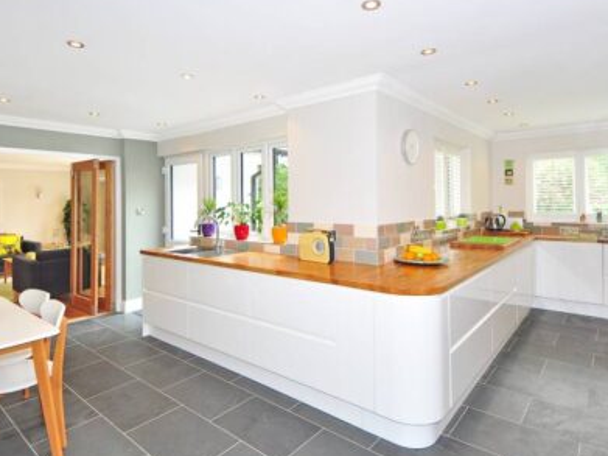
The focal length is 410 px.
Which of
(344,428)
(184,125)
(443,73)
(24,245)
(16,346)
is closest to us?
(16,346)

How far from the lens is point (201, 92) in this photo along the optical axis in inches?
134

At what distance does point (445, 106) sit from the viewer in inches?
153

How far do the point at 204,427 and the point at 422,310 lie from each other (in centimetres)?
144

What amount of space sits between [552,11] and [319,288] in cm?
190

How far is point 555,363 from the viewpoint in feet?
10.7

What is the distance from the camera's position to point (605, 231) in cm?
476

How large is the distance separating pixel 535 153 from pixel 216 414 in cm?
480

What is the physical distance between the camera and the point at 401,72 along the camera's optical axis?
2.90 meters

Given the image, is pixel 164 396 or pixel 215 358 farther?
pixel 215 358

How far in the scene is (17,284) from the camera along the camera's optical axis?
5998 millimetres

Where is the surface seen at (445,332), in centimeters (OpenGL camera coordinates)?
(76, -56, -224)

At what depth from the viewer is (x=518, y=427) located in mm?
2392

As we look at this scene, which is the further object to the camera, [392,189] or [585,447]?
[392,189]

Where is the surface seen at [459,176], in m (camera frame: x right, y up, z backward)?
(1.83, 0.61, -4.84)

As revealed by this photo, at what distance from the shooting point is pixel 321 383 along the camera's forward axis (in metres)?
2.56

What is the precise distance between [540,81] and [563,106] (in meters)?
1.04

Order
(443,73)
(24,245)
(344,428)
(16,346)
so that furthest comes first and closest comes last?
1. (24,245)
2. (443,73)
3. (344,428)
4. (16,346)

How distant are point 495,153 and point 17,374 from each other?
5.51 meters

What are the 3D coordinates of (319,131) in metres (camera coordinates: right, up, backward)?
(0.13, 0.80, -3.36)

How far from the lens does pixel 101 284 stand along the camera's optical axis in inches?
208

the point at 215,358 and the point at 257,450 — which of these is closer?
the point at 257,450

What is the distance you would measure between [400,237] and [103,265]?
3.87 m
